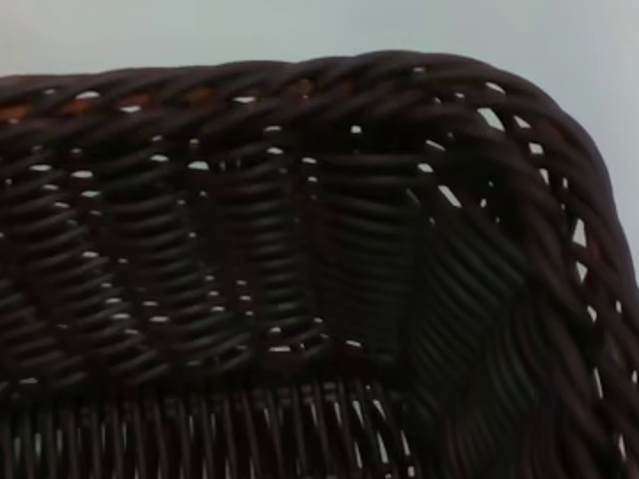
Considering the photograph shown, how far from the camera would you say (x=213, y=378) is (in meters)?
0.35

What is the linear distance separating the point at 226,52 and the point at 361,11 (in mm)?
57

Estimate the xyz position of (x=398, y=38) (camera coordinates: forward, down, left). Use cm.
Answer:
(41.7, -7.8, -3.1)

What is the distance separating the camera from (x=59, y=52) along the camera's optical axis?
39.6cm

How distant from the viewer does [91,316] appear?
1.056 feet

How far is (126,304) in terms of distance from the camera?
12.61 inches

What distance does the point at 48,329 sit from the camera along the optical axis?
1.064 feet

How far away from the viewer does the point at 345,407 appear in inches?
13.82

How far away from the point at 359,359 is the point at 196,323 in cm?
5.6

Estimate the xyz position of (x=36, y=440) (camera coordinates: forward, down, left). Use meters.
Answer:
(0.346, 0.065, 0.091)

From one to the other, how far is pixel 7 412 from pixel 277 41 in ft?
0.55

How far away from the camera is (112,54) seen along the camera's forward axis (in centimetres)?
39.9

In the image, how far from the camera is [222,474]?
13.48 inches

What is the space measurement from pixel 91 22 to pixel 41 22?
18 millimetres

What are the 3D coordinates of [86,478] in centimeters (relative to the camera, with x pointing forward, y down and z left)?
(34.1, 7.5, 7.4)

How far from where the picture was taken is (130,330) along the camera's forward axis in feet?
1.09

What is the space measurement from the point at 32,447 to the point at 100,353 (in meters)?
0.04
